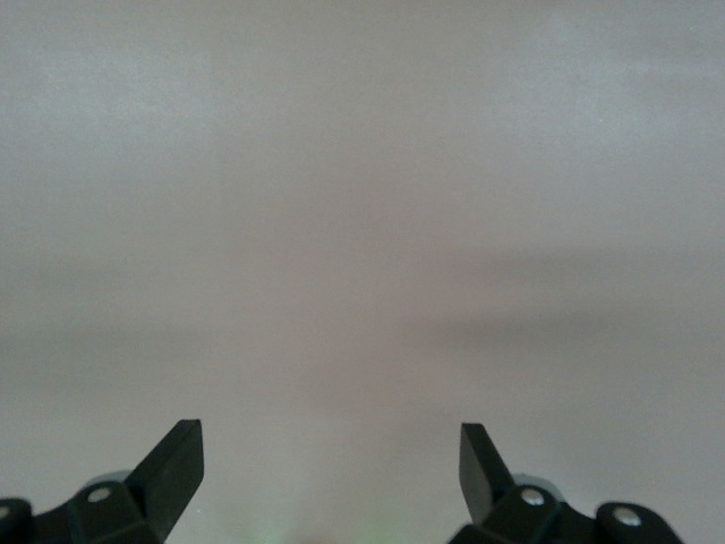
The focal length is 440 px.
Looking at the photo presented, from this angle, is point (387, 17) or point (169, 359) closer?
point (387, 17)

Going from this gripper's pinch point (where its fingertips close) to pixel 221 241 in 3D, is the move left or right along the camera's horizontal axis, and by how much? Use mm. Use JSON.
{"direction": "left", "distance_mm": 153}

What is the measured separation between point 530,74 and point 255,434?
1.752 feet

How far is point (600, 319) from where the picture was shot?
53.5cm

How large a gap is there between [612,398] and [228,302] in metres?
0.497

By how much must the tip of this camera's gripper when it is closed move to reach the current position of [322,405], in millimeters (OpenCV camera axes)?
(-43, 105, 386)

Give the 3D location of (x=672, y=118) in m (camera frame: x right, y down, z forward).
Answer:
(0.342, -0.173, 0.484)

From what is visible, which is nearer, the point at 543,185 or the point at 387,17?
the point at 387,17

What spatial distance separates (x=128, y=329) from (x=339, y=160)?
0.319m

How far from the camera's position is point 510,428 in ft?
1.856

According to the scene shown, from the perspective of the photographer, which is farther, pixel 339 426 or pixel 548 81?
pixel 339 426

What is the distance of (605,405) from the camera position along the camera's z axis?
56.1 cm

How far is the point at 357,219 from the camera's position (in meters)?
0.498

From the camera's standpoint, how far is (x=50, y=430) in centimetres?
54.6

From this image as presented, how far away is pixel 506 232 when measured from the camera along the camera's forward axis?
50.8 centimetres

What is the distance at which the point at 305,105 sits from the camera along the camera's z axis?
46.9 centimetres

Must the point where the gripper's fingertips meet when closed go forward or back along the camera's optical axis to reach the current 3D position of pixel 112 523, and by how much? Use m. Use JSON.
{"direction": "back", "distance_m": 0.068}

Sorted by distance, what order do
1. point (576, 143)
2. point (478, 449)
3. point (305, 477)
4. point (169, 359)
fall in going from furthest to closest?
point (305, 477), point (169, 359), point (576, 143), point (478, 449)

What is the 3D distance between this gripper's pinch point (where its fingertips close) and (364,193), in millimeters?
361

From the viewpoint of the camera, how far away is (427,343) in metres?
0.536

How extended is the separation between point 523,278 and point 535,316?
5.1 cm

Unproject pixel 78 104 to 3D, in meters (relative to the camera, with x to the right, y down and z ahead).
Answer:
(-0.304, -0.179, 0.461)

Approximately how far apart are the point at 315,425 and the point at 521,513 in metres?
0.488

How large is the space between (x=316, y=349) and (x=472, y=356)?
192 mm

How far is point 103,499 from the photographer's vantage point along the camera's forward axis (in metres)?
0.103

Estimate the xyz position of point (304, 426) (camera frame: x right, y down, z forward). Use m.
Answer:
(-0.078, 0.194, 0.556)

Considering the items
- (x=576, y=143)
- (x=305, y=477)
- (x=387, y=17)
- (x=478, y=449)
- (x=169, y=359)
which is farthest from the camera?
(x=305, y=477)
